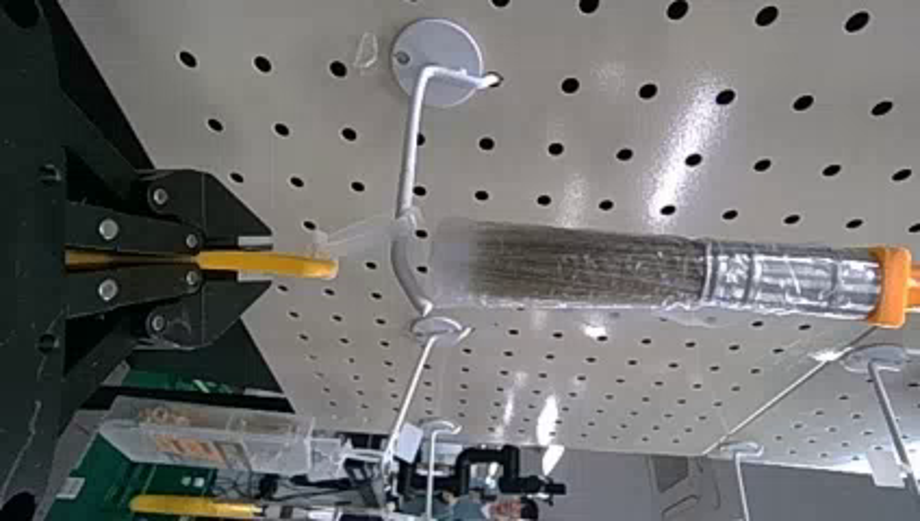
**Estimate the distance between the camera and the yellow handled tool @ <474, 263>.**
~4.5 inches.

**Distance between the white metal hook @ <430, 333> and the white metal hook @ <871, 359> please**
~11.2 inches.

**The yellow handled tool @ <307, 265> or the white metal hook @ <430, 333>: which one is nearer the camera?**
The yellow handled tool.

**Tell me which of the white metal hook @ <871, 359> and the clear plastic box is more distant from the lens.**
The white metal hook.

